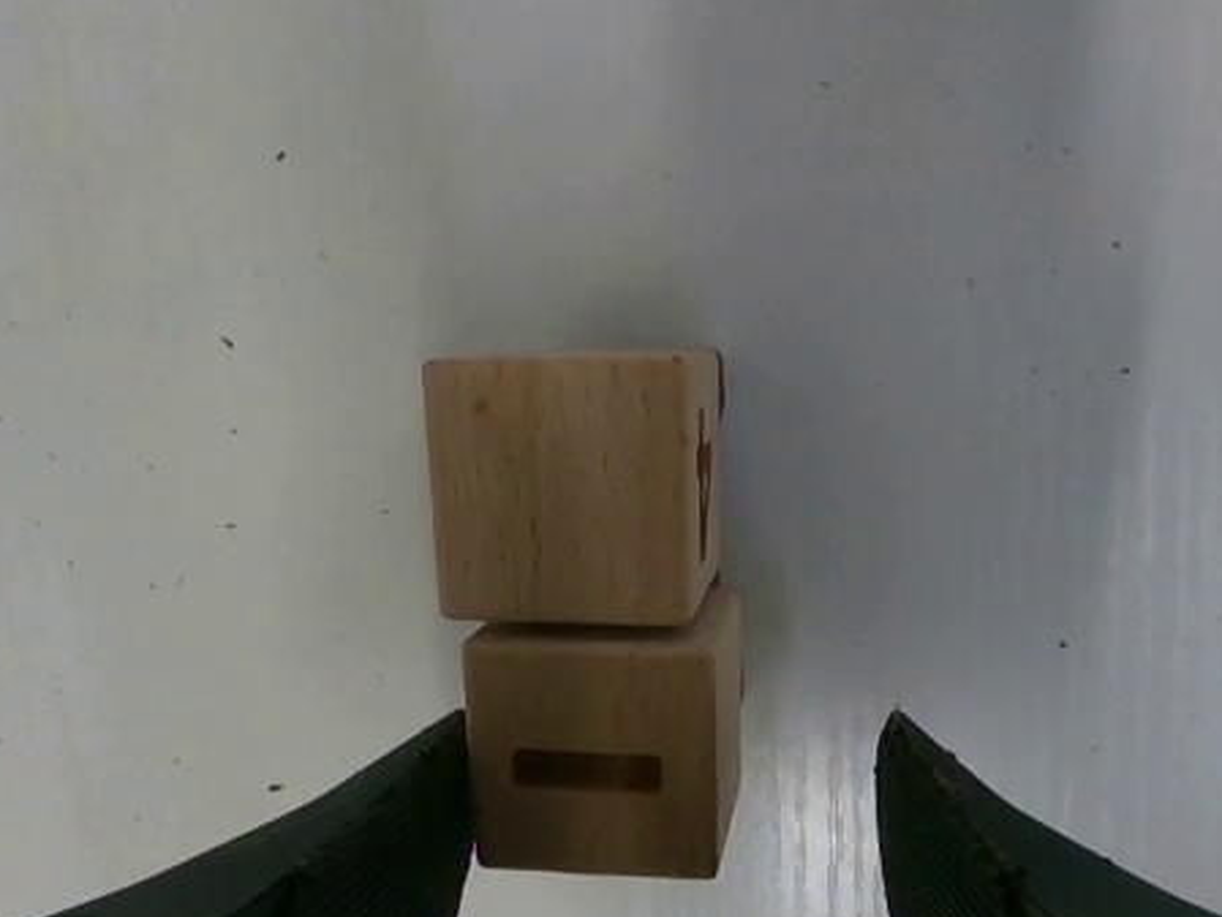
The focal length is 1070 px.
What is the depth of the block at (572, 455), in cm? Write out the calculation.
Physical size ≈ 2.9 cm
Edge pixels: (572, 357), (572, 621)
Apparent size = 621 - 357 = 264 px
Distance = focal length · physical size / apparent size = 1070 · 2.9 / 264 = 11.8 cm
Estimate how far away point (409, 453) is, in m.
0.18
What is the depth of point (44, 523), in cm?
19.2
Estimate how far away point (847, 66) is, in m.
0.16
